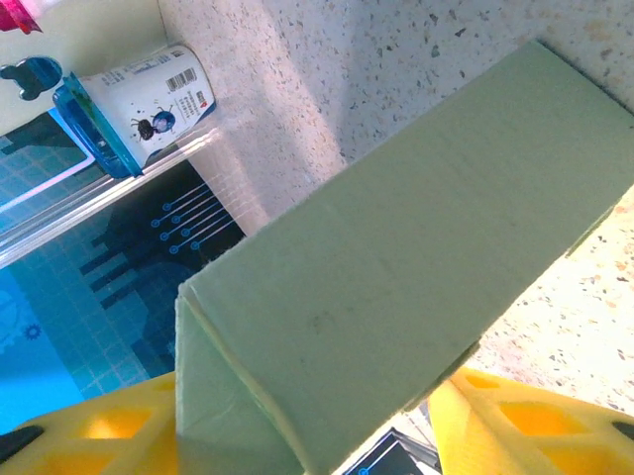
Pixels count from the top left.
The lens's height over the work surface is nine centimetres.
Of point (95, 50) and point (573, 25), point (95, 50) is higher.
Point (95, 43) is six centimetres above the work surface.
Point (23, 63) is twelve centimetres above the work surface.
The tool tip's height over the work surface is nine centimetres.
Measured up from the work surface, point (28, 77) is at twelve centimetres.
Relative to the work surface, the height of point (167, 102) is four centimetres.
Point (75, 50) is eight centimetres above the work surface.
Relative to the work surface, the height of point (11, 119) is sixteen centimetres.
